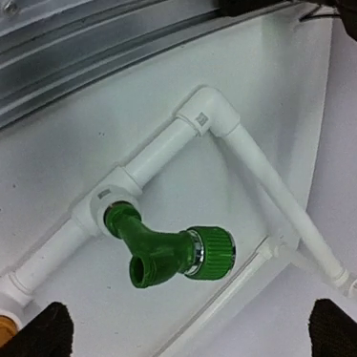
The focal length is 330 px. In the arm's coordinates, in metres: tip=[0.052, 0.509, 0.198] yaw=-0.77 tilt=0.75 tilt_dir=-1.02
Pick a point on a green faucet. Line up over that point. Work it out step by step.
Green faucet: at (172, 254)
Going straight down, the gripper lands at: (15, 111)
Offset right in the image ≈ 0.039 m
Offset up in the image ≈ -0.064 m
Image right, in the arm's axes = (cos(yaw), sin(yaw)) = (cos(-0.77), sin(-0.77)) = (0.718, -0.696)
Image up, in the arm's axes = (-sin(yaw), cos(yaw)) = (0.696, 0.718)
Move = offset right × image right + offset up × image up = 0.039 × (0.718, -0.696) + (-0.064) × (0.696, 0.718) = (-0.017, -0.073) m
New position = tip + move = (0.052, 0.509) + (-0.017, -0.073) = (0.035, 0.436) m
Distance to move = √((-0.017)² + (-0.073)²) = 0.075 m
Lined up to begin with (within 0.02 m)? 0.075 ≥ 0.02, so no
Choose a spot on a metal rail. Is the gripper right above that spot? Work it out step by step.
Metal rail: at (37, 30)
Going straight down, the gripper lands at: (15, 111)
Offset right in the image ≈ 0.028 m
Offset up in the image ≈ 0.050 m
Image right, in the arm's axes = (cos(yaw), sin(yaw)) = (cos(-0.77), sin(-0.77)) = (0.718, -0.696)
Image up, in the arm's axes = (-sin(yaw), cos(yaw)) = (0.696, 0.718)
Move = offset right × image right + offset up × image up = 0.028 × (0.718, -0.696) + 0.050 × (0.696, 0.718) = (0.055, 0.016) m
New position = tip + move = (0.052, 0.509) + (0.055, 0.016) = (0.107, 0.525) m
Distance to move = √(0.055² + 0.016²) = 0.057 m
Lined up (within 0.02 m)? 0.057 ≥ 0.02, so no
